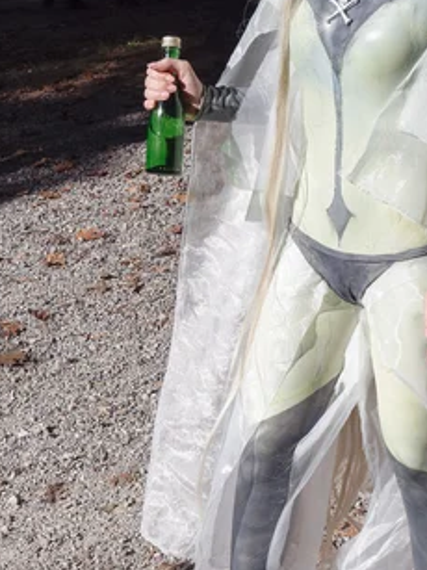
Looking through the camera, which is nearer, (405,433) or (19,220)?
(405,433)

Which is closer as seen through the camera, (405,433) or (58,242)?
(405,433)

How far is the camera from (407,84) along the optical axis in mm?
2865

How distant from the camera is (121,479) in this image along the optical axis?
4.64m

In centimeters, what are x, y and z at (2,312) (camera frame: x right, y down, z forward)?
(-86, 11, 621)

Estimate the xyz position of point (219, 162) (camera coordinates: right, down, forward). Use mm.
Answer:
(14, -264, 3265)

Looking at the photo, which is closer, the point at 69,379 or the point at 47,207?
the point at 69,379

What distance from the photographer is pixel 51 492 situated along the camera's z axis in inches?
180

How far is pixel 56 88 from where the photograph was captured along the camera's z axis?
10845 mm

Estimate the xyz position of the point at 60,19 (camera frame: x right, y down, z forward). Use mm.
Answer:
(-1487, -2575, 14663)

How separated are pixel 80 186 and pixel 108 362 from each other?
2644 millimetres

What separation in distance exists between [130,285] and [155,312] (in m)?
0.39

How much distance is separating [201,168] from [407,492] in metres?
0.83

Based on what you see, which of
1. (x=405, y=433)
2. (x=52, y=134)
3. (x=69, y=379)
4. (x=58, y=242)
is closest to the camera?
(x=405, y=433)

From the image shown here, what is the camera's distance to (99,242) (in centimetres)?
709

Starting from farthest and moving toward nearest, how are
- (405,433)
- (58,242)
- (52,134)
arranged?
1. (52,134)
2. (58,242)
3. (405,433)

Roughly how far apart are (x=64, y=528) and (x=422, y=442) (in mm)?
1671

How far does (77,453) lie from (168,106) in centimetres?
199

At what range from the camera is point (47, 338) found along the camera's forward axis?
5.87 m

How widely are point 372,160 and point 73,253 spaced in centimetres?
417

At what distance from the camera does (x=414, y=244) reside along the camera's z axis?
290 cm

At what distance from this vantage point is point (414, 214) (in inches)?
114

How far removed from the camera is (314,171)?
9.83ft
